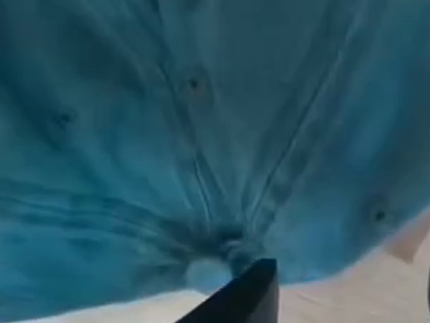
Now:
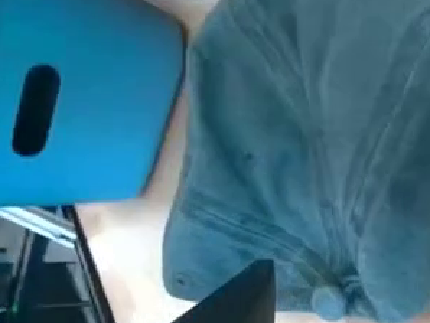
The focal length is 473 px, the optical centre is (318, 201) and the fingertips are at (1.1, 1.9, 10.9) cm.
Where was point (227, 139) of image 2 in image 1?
[26, 96]
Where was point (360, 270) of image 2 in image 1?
[263, 236]
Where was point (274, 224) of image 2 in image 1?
[111, 196]
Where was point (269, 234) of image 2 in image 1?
[108, 210]
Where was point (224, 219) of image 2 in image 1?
[50, 208]
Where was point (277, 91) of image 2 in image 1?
[95, 23]
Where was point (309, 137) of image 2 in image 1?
[154, 84]
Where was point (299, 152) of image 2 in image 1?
[137, 102]
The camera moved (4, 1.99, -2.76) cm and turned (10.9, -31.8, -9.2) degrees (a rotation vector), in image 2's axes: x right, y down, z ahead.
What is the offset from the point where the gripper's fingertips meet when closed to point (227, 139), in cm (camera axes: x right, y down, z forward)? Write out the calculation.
Same point in image 1: (26, 96)
Lens distortion: small
Without the rotation = (26, 96) rotated by (-10.9, 31.8, 9.2) degrees = (331, 179)
Disparity in x = 331 − 227 = 104 px
Pixels from centre = 331 − 318 = 13 px
Depth = (focal length × move right − pixels from centre × move ahead) ÷ disparity = (473 × 4 − 13 × (-2.76)) ÷ 104 = (1892 − (-35.88)) ÷ 104 = 1927.88 ÷ 104 = 18.5 cm
Right of the camera = (x − centre x) × depth ÷ focal length = (227 − 318) × 18.5 ÷ 473 = -3.6 cm
Down from the camera = (y − centre y) × depth ÷ focal length = (139 − 201) × 18.5 ÷ 473 = -2.4 cm
From the fingertips = (right, down, depth) − fingertips = (-3.6, -2.4, 18.5) − (1.1, 1.9, 10.9) = (-4.7, -4.3, 7.6) cm
Between the fingers? no
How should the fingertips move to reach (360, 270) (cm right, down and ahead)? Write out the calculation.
Same point in image 1: (263, 236)
Lens distortion: small
Without the rotation = (263, 236) rotated by (-10.9, 31.8, 9.2) degrees = (529, 352)
Disparity in x = 529 − 360 = 169 px
Pixels from centre = 529 − 318 = 211 px
Depth = (focal length × move right − pixels from centre × move ahead) ÷ disparity = (473 × 4 − 211 × (-2.76)) ÷ 169 = (1892 − (-582.36)) ÷ 169 = 2474.36 ÷ 169 = 14.6 cm
Right of the camera = (x − centre x) × depth ÷ focal length = (360 − 318) × 14.6 ÷ 473 = 1.3 cm
Down from the camera = (y − centre y) × depth ÷ focal length = (270 − 201) × 14.6 ÷ 473 = 2.1 cm
From the fingertips = (right, down, depth) − fingertips = (1.3, 2.1, 14.6) − (1.1, 1.9, 10.9) = (0.2, 0.2, 3.7) cm
Between the fingers? no
